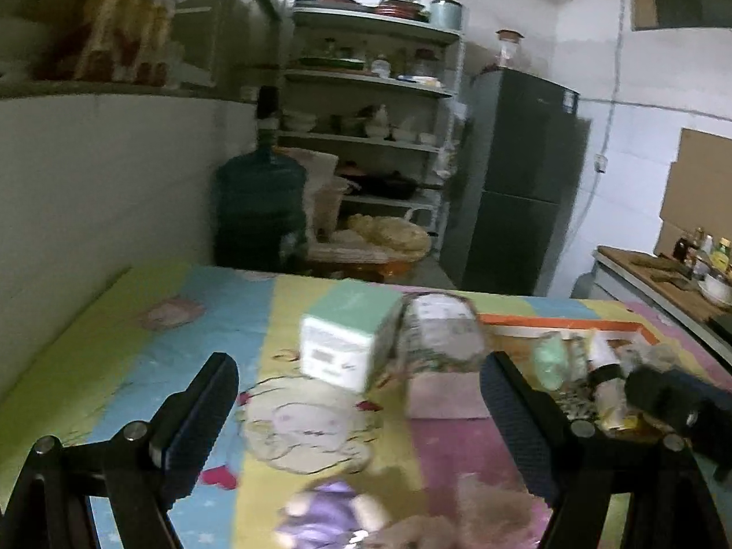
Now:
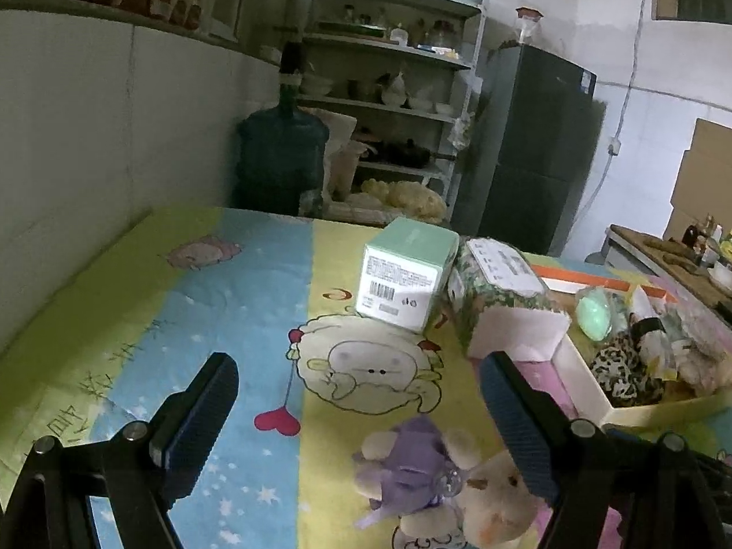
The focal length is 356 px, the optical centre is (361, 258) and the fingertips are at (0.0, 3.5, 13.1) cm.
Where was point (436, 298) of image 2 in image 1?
[377, 360]
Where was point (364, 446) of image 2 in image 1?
[289, 503]
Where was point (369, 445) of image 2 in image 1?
[293, 502]
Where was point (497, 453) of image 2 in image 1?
[402, 519]
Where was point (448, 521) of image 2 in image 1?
out of view
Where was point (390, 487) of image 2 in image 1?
[301, 542]
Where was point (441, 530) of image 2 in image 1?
out of view
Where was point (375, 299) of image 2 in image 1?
[318, 363]
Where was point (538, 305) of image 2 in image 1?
[472, 368]
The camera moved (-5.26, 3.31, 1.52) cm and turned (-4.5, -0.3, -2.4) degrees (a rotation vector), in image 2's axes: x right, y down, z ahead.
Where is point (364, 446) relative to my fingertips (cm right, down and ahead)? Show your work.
Match in image 1: (289, 503)
Lens distortion: too large to triangulate
Depth by eye ≈ 18.0 cm
Right of the camera ≈ 0.1 cm
Down from the camera ≈ 10.6 cm
Offset = (right, down, depth) − fingertips = (0.1, 10.6, 18.0) − (0.0, 3.5, 13.1) = (0.1, 7.1, 4.9) cm
Between the fingers? no
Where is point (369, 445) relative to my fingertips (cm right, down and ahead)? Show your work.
Match in image 1: (293, 502)
Lens distortion: too large to triangulate
Depth by eye ≈ 17.6 cm
Right of the camera ≈ 0.4 cm
Down from the camera ≈ 10.3 cm
Offset = (right, down, depth) − fingertips = (0.4, 10.3, 17.6) − (0.0, 3.5, 13.1) = (0.4, 6.8, 4.5) cm
Between the fingers? no
